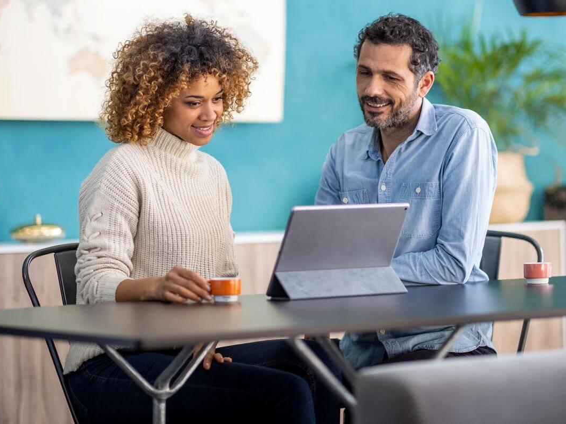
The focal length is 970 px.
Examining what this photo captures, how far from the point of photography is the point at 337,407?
234 cm

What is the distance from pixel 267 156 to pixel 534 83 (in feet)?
4.64

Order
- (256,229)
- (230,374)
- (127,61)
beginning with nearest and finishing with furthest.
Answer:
(230,374), (127,61), (256,229)

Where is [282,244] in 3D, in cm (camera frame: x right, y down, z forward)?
(0, 6, 189)

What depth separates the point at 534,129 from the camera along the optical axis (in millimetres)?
4713

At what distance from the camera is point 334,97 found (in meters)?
4.36

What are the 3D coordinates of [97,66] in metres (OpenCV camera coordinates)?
(-0.73, -0.57, 3.86)

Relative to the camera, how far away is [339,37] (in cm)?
436

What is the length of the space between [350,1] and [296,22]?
288 millimetres

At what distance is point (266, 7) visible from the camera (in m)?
4.13

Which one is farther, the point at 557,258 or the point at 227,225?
the point at 557,258

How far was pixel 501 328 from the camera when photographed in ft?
13.7

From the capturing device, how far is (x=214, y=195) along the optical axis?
245cm

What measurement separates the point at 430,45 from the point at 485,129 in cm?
29

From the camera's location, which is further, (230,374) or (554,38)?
(554,38)

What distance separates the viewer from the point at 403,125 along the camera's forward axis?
2565 millimetres

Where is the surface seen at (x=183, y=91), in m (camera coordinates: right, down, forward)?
(-0.24, -0.29, 2.35)

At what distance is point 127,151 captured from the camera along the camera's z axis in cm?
228

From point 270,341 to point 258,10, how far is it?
2141 mm

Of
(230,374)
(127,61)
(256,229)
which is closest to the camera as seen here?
(230,374)

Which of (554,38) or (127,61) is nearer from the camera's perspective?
(127,61)

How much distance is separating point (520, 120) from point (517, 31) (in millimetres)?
442

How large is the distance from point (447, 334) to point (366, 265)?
0.35m
